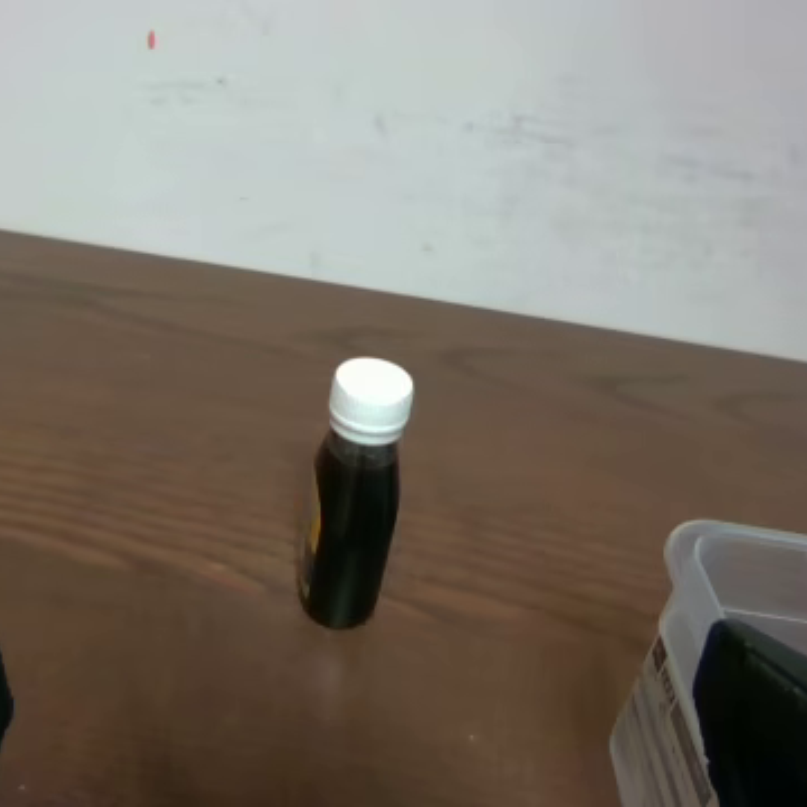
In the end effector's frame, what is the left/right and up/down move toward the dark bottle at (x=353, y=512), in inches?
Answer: 0.3 inches right, then 3.4 inches down.
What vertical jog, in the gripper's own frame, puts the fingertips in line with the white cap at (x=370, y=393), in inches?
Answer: 1.5 inches down.
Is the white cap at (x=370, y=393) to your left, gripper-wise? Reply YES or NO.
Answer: NO.
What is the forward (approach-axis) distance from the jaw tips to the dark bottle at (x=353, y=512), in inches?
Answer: 6.3 inches.
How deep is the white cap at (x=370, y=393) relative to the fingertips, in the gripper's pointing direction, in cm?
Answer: 16.4 centimeters.
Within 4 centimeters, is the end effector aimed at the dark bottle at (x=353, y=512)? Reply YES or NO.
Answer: NO.
